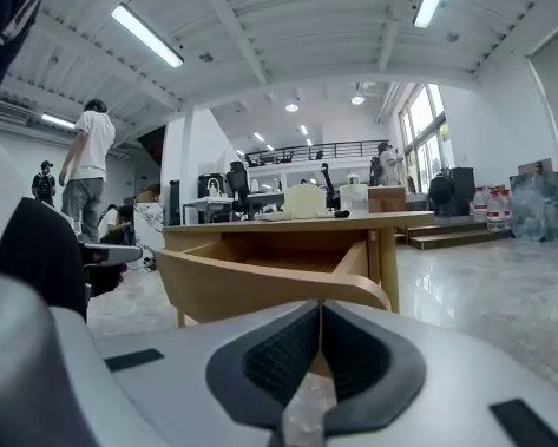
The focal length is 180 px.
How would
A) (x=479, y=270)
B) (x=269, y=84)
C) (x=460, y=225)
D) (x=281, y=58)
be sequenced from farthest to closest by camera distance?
(x=269, y=84) > (x=281, y=58) > (x=460, y=225) > (x=479, y=270)

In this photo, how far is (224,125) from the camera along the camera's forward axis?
7106mm

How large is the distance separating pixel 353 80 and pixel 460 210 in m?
2.948

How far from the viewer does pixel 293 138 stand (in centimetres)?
644.7

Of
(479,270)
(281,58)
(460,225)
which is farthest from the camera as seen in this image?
(281,58)

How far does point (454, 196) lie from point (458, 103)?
2.342 m

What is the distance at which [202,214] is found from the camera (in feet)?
10.934

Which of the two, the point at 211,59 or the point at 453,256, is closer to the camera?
the point at 453,256

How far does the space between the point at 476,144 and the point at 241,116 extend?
7.940 meters

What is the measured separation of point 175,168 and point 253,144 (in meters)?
3.937

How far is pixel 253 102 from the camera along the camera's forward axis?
21.661 feet

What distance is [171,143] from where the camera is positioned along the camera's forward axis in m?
3.662

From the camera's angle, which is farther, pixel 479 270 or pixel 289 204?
pixel 479 270

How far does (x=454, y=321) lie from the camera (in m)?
0.451

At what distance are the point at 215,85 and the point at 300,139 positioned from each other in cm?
415.6

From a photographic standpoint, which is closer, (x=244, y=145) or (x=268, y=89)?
(x=268, y=89)

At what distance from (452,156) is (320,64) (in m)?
4.027

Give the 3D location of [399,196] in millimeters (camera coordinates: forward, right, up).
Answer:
(1846, 1465, 325)

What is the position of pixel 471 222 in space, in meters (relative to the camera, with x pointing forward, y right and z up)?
(1.618, 2.677, -0.037)

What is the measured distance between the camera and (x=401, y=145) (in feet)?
16.986

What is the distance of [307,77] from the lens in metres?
2.367

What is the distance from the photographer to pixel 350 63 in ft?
6.917

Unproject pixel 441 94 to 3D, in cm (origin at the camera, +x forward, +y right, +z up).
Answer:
(258.1, 387.6, 323.4)
